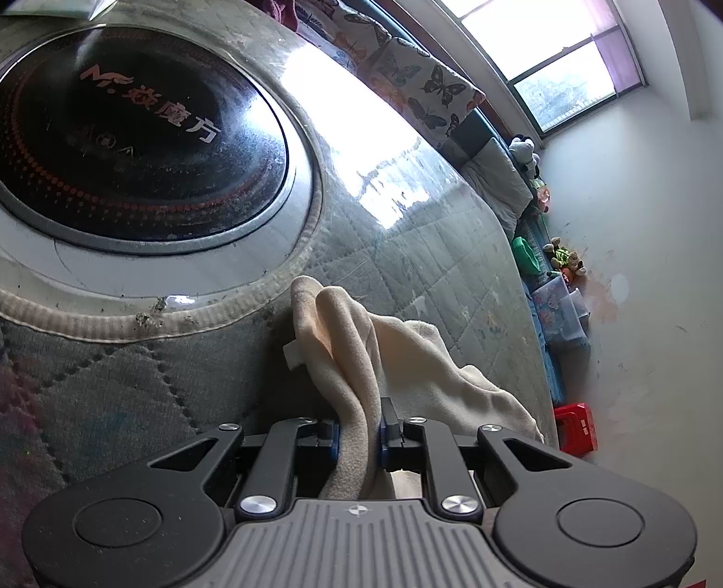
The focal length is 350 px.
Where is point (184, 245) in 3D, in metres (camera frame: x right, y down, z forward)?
(-0.086, -0.025, 0.152)

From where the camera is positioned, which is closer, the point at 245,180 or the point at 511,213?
the point at 245,180

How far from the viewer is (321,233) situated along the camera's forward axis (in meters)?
0.228

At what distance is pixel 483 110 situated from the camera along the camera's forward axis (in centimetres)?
209.0

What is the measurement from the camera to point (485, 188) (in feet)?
6.834

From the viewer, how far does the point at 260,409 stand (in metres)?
0.142

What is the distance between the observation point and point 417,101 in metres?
1.618

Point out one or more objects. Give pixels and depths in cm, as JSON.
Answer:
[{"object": "round induction hob", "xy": [125, 143], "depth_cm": 14.9}, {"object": "cream garment", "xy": [358, 348], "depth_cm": 14.7}]

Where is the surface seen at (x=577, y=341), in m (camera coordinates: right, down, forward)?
(1.265, 0.255, 1.735)

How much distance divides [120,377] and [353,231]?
0.191m

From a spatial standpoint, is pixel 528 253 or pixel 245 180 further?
pixel 528 253

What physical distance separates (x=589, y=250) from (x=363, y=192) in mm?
2415

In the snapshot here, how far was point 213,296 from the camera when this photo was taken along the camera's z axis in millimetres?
151

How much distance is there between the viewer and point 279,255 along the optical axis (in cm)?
19.6

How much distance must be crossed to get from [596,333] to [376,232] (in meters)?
2.156

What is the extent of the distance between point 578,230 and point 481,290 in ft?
7.684

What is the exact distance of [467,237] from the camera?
481 millimetres
